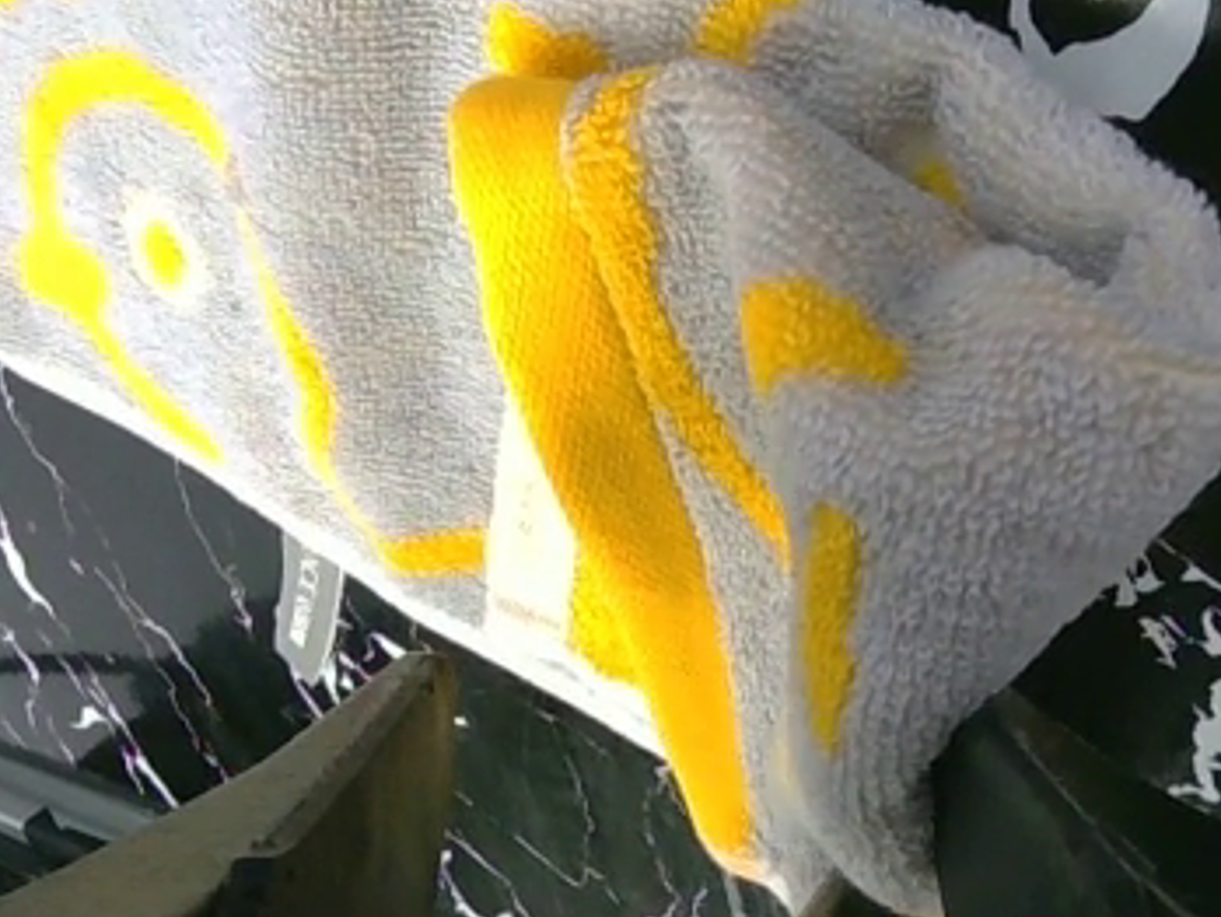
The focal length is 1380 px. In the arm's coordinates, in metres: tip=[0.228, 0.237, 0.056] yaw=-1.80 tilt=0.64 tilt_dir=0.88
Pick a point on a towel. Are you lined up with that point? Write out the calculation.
Towel: pixel (641, 285)
Going straight down, the gripper lands at: (766, 604)
Offset right in the image: about -0.017 m
Offset up in the image: about 0.036 m
Image right, in the arm's axes = (cos(yaw), sin(yaw)) = (cos(-1.80), sin(-1.80)) = (-0.227, -0.974)
Image up, in the arm's axes = (-sin(yaw), cos(yaw)) = (0.974, -0.227)
Move = offset right * image right + offset up * image up = -0.017 * (-0.227, -0.974) + 0.036 * (0.974, -0.227) = (0.039, 0.008) m
Goal = tip + move = (0.228, 0.237) + (0.039, 0.008) = (0.267, 0.245) m
Distance to move = sqrt(0.039^2 + 0.008^2) = 0.040 m
Lined up (within 0.02 m)? 0.040 >= 0.02, so no
